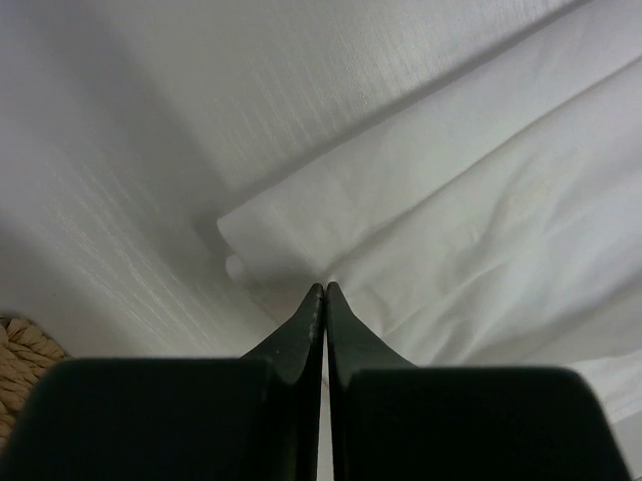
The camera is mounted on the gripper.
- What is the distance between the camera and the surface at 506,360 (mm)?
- I'd estimate 209 mm.
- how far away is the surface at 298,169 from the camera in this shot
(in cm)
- 13.9 cm, roughly.
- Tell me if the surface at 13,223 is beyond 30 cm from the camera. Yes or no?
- no
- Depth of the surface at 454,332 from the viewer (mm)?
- 193 mm from the camera.
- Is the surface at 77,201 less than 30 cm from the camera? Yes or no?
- yes
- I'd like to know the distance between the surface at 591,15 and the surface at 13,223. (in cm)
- 20.6 cm
